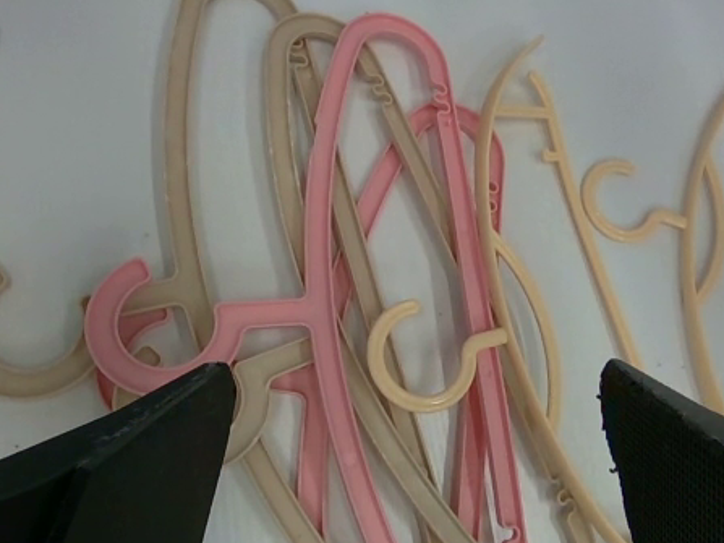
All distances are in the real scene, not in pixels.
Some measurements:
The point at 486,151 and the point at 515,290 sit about 9.6 cm from each other.
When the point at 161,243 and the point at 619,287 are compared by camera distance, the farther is the point at 619,287.
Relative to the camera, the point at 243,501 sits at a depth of 34.6 cm.
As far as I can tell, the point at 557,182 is 45.8 cm from the camera.
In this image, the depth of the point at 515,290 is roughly 42.4 cm.
